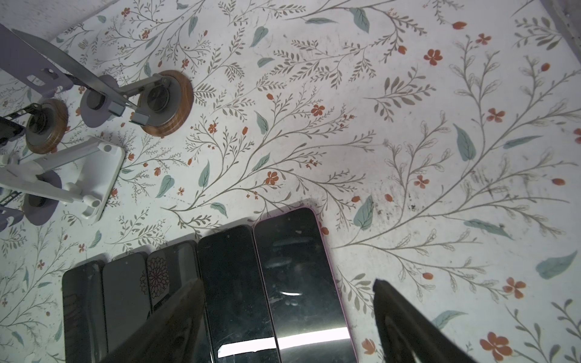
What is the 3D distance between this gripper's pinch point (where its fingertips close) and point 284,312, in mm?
132

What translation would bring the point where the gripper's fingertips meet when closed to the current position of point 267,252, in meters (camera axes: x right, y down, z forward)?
(-0.021, 0.025, 0.119)

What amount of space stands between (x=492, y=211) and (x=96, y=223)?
1.553 feet

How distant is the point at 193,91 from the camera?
28.7 centimetres

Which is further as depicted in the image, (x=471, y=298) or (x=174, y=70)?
(x=174, y=70)

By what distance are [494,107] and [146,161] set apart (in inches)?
16.13

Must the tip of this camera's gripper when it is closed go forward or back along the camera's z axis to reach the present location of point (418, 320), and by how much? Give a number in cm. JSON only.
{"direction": "back", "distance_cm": 2.6}

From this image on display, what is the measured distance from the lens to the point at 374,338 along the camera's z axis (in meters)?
0.19

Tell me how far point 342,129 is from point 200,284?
189mm

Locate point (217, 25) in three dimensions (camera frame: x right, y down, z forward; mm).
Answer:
(-103, -205, 295)

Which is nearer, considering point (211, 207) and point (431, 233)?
point (431, 233)

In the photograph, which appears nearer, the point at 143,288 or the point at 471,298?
the point at 471,298

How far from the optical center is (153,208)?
272 mm

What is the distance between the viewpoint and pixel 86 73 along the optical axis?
0.605ft

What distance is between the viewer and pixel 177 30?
0.31 metres

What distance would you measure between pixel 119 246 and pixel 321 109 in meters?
0.32

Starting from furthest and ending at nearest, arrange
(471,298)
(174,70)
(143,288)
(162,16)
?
1. (162,16)
2. (174,70)
3. (143,288)
4. (471,298)

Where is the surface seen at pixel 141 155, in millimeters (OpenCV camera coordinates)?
(-212, -27, 291)

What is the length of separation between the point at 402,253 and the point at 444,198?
2.43 inches

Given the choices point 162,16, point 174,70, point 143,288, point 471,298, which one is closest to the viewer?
point 471,298

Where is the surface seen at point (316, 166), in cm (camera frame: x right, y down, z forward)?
(3.1, -1.0, 22.5)

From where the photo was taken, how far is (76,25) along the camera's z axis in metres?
0.39

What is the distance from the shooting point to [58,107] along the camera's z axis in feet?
1.14

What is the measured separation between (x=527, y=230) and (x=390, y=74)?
178mm

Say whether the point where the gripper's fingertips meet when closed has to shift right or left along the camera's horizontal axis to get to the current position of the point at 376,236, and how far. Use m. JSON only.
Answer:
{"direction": "right", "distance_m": 0.087}

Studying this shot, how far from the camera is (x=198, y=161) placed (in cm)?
26.5

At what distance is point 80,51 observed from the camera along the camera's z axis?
0.37 metres
